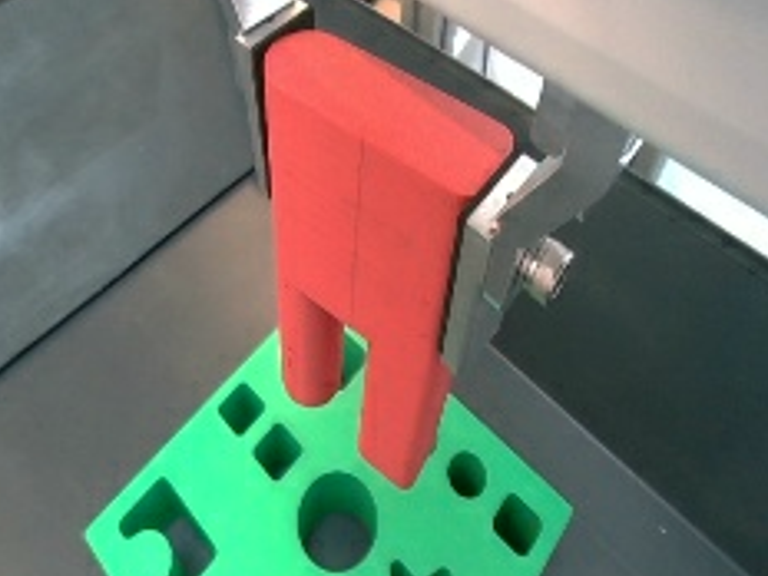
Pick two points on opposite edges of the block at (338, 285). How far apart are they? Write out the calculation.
True size ~ 10.0 cm
Edge pixels: (306, 404), (398, 72)
Size in pixels = sqrt((398 - 306)**2 + (404 - 72)**2) = 345 px
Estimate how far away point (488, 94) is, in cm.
39.1
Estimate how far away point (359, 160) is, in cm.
11.6
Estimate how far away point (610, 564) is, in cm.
37.8
